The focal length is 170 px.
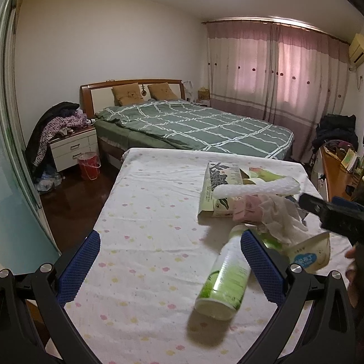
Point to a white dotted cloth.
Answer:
[158, 212]

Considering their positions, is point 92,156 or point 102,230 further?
point 92,156

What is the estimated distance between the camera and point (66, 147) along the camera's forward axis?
1544 millimetres

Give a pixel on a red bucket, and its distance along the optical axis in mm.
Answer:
(90, 165), 1658 mm

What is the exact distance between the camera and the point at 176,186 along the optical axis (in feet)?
1.35

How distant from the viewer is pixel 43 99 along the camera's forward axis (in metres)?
1.40

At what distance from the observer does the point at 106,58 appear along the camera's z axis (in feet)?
5.80

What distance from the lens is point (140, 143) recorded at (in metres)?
1.35

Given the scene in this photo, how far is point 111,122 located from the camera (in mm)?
1738

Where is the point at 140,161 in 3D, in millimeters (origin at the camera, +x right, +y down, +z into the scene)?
(-121, -61, 493)

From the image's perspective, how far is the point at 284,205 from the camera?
0.25 m

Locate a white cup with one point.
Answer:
(309, 253)

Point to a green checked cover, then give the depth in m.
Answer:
(197,126), 1.619 m

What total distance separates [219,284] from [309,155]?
3127 mm

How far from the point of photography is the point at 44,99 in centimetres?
140.8

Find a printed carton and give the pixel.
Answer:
(218, 181)

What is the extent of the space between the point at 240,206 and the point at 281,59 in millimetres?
3296

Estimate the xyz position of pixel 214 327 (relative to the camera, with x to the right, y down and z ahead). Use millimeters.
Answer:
(46, 183, 159)

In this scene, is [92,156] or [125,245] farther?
[92,156]

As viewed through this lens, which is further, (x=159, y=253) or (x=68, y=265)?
(x=159, y=253)

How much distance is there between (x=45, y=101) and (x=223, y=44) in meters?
3.31

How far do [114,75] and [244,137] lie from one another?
1956 millimetres
